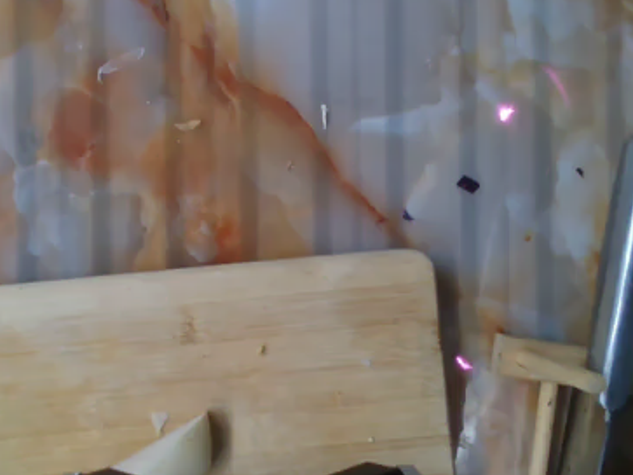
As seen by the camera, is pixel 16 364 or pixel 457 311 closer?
pixel 16 364

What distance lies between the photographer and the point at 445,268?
1.426ft

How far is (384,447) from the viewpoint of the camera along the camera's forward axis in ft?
1.348

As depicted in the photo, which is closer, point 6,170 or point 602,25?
point 6,170

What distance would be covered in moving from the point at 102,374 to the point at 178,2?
202 millimetres

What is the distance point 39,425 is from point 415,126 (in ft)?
0.834

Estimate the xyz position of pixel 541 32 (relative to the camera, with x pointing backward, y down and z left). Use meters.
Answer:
(-0.443, -0.111, -0.121)

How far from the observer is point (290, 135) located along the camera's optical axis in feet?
1.405

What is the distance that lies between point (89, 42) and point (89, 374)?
177mm

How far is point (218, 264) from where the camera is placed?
42.2 cm

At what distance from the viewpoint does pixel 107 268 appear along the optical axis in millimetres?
417

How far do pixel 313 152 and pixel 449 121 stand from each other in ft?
0.249

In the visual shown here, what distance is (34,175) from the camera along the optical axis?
41.4cm

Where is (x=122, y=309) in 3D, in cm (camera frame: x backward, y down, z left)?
(-40.0, 3.7, 10.0)

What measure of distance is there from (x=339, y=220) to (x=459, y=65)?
0.107 meters

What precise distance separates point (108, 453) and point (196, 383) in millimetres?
57

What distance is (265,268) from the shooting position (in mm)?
408

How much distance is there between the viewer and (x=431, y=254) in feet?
1.424

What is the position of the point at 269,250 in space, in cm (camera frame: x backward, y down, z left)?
(-42.5, 0.7, 2.6)

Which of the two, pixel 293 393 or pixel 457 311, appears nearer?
pixel 293 393

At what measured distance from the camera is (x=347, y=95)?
43.2cm
